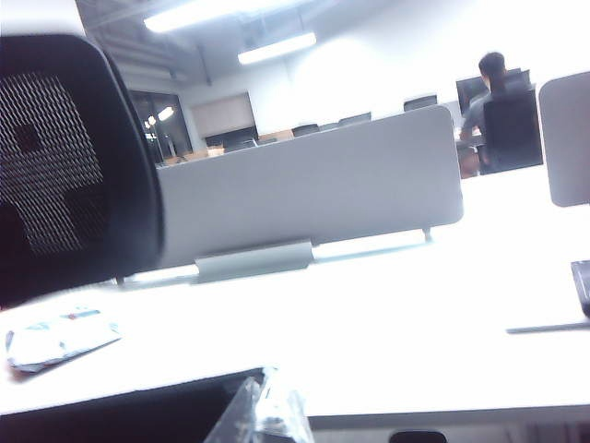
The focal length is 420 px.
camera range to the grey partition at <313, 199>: 1.2 m
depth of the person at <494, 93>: 3.3 m
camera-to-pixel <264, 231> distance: 1.2 m
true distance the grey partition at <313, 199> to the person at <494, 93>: 2.7 m
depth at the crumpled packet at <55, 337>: 0.9 m
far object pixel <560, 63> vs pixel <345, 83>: Pixel <345, 83>
